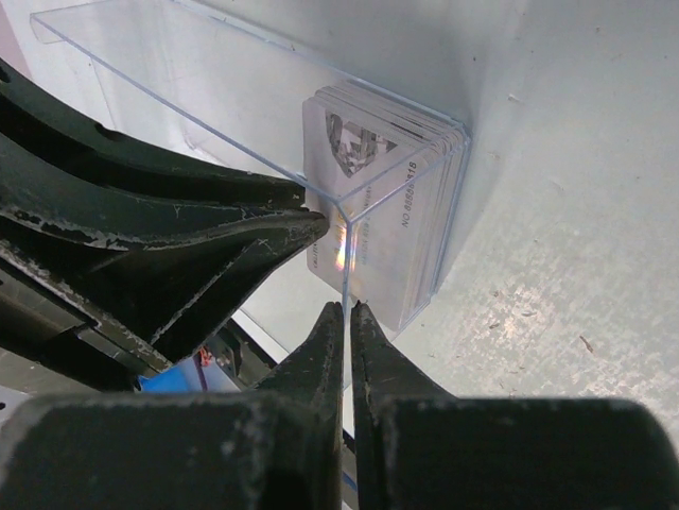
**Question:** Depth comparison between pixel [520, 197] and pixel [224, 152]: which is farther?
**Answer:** pixel [224, 152]

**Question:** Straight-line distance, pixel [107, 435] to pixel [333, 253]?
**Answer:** ~163 mm

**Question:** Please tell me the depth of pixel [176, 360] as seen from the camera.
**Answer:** ~164 mm

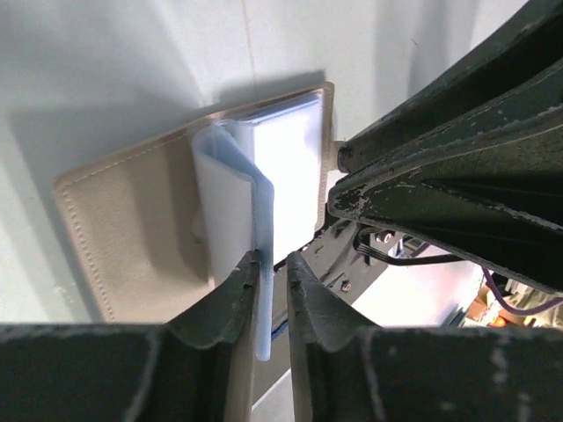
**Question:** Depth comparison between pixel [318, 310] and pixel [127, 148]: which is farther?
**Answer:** pixel [127, 148]

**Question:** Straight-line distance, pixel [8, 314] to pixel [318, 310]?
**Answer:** ~131 mm

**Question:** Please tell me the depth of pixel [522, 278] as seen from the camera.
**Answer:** ~116 mm

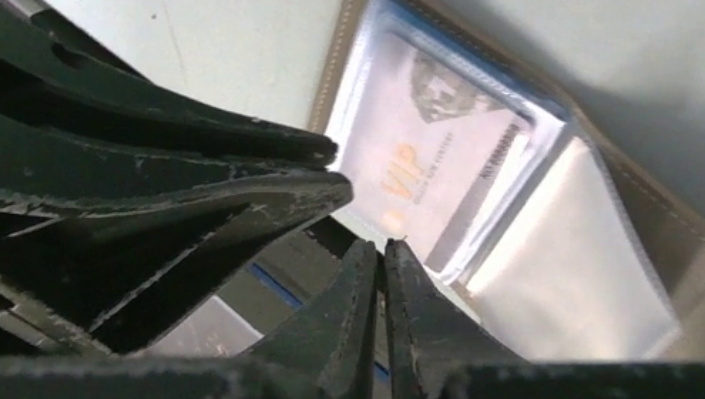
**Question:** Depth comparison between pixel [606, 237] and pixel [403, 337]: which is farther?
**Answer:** pixel [606, 237]

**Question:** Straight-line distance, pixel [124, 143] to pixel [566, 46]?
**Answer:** ~118 mm

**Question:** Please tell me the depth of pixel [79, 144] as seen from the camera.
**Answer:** ~128 mm

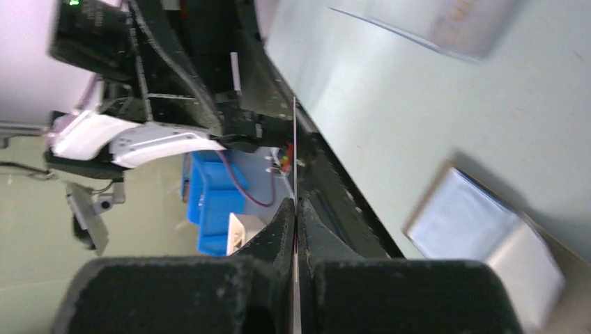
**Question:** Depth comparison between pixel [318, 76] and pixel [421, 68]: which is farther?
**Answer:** pixel [318, 76]

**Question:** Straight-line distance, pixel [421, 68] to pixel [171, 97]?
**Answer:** ~264 mm

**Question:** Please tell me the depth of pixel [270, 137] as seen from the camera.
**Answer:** ~541 mm

